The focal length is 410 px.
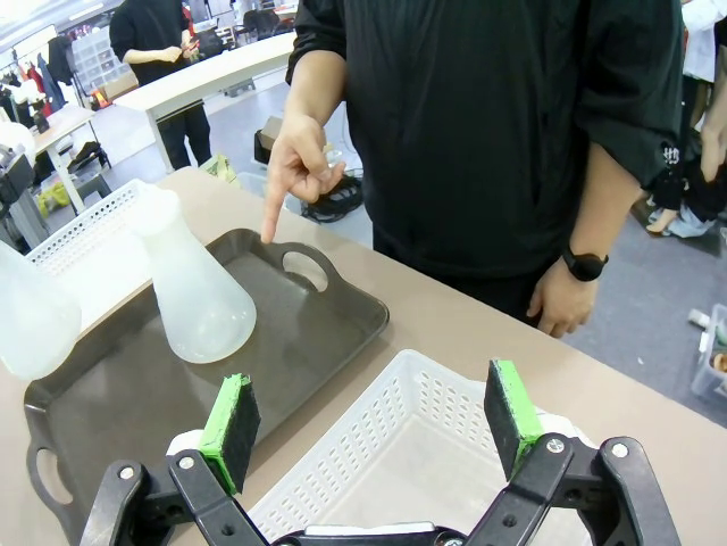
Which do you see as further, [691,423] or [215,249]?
[215,249]

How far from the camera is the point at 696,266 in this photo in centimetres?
155.5

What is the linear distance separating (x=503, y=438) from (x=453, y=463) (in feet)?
0.767

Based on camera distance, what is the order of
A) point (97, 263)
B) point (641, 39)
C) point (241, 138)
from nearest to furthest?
point (641, 39) < point (97, 263) < point (241, 138)

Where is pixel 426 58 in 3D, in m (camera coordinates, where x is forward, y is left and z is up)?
(0.373, -0.063, 0.229)

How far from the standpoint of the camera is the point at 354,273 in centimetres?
49.4

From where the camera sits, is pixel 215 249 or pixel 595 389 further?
pixel 215 249

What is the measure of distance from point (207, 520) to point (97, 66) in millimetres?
7196

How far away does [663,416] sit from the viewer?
0.297 meters

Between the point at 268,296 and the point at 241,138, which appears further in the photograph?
the point at 241,138

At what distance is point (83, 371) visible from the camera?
42.4 centimetres

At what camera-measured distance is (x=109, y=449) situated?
34.4cm

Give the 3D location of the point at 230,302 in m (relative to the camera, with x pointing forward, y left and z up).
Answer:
(0.405, 0.138, -0.019)

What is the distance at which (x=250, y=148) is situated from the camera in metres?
2.952

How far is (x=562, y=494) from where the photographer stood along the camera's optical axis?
0.261 feet

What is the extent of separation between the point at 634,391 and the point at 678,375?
4.291ft

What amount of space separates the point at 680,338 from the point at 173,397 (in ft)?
5.757

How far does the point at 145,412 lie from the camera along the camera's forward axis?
37.8 centimetres

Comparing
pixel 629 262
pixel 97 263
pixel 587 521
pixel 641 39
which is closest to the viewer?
pixel 587 521

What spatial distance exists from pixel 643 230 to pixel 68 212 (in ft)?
13.271

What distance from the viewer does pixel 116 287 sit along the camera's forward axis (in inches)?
21.28

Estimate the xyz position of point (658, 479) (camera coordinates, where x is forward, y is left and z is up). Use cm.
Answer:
(25.7, -25.1, -16.7)

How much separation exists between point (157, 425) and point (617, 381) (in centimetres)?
45.8
